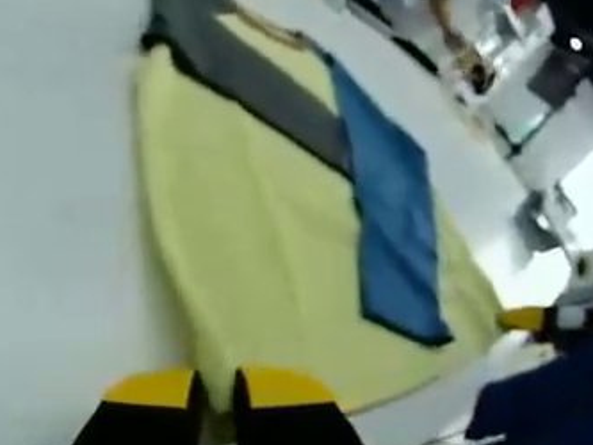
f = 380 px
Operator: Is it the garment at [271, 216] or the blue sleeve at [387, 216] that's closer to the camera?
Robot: The garment sits closer.
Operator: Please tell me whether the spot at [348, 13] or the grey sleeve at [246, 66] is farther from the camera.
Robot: The spot at [348, 13] is further away.
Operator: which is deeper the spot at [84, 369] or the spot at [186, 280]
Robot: The spot at [186, 280] is the farther one.
